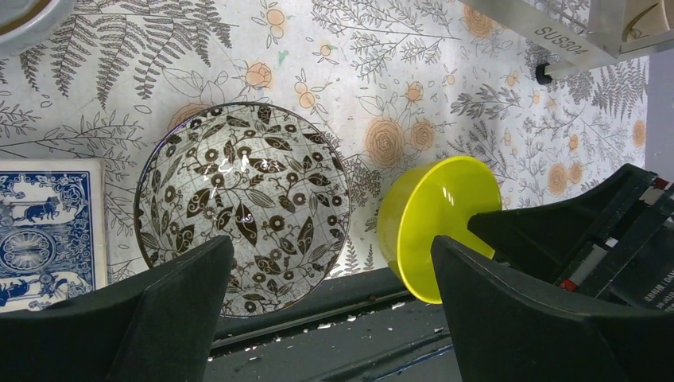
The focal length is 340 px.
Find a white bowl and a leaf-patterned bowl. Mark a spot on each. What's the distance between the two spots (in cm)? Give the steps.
White bowl: at (31, 33), depth ~ 13.7 cm
Leaf-patterned bowl: at (244, 178), depth ~ 22.7 cm
Offset across the image ~ 8.2 cm
Depth offset = 22.7 - 13.7 = 9.0 cm
Straight-line distance = sqrt(offset across the image**2 + depth offset**2) = sqrt(8.2**2 + 9.0**2) = 12.2 cm
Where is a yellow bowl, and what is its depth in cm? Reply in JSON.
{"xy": [445, 190], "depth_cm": 29.5}
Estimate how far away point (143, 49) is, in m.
0.204
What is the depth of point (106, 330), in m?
0.067
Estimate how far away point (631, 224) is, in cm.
21.5
